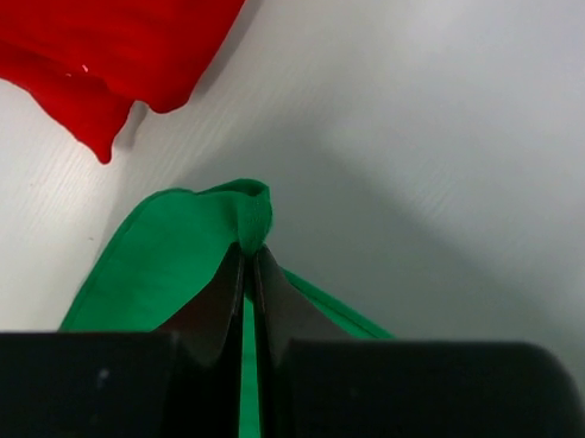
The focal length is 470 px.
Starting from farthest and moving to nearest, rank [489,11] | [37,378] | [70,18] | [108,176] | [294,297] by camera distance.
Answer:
[108,176], [489,11], [70,18], [294,297], [37,378]

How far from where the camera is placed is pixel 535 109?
11.79 inches

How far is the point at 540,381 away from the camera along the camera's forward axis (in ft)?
0.112

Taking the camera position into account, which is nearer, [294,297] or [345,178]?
[294,297]

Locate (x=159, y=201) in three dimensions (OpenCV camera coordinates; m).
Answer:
(-0.090, -0.012, 0.311)

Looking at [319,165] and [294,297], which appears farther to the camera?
[319,165]

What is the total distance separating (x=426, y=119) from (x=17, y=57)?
0.254 meters

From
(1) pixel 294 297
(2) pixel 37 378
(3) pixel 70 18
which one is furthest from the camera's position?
(3) pixel 70 18

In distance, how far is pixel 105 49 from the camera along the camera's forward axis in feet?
0.809

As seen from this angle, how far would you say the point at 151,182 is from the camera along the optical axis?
0.311m

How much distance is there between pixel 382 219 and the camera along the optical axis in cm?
32.4

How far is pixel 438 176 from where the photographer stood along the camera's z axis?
0.314 m

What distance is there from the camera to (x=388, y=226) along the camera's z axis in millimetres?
326

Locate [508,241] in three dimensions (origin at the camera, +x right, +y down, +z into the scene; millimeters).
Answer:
(148, 15, 332)

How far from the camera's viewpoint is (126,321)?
340 mm

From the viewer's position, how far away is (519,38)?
284 millimetres

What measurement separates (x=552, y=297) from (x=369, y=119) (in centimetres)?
18.9

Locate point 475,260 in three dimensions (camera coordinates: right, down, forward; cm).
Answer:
(12.7, 2.9, 33.7)

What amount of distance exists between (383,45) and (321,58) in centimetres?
3.8

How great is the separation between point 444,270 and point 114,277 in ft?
0.771

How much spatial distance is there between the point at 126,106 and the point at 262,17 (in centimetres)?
9.9

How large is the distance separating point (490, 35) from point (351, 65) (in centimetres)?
8.4

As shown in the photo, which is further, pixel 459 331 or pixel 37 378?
pixel 459 331
